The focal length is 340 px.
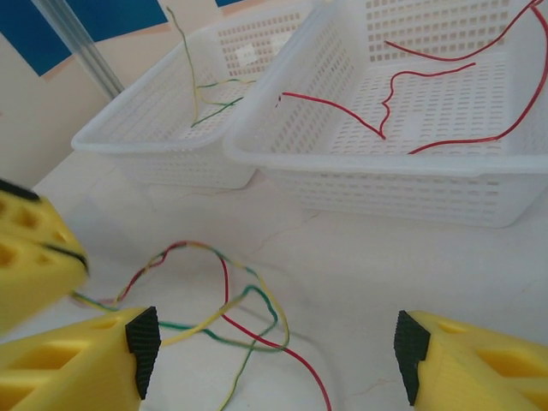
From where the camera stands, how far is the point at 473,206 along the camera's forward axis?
244 mm

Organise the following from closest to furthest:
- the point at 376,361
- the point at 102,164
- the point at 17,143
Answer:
the point at 376,361 < the point at 102,164 < the point at 17,143

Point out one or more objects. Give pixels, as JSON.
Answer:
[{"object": "tangled cables", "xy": [257, 295]}]

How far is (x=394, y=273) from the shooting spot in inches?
10.74

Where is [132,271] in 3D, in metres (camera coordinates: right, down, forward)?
(-0.161, 0.075, 0.384)

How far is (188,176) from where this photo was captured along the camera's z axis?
1.371 feet

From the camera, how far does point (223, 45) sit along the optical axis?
60.9cm

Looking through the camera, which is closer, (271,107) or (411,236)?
(411,236)

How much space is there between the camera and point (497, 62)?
39.9 cm

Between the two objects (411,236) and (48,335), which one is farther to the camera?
(411,236)

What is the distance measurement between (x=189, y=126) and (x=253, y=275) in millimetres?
345

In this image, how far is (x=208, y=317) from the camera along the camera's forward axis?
0.31 meters

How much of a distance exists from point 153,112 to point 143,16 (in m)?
0.27

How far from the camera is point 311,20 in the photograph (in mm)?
443

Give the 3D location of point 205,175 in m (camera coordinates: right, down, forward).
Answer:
(-0.078, -0.035, 0.397)

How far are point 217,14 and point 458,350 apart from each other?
65.4 cm

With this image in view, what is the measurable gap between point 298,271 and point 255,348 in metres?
0.07

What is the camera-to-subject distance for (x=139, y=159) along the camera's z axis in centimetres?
40.4
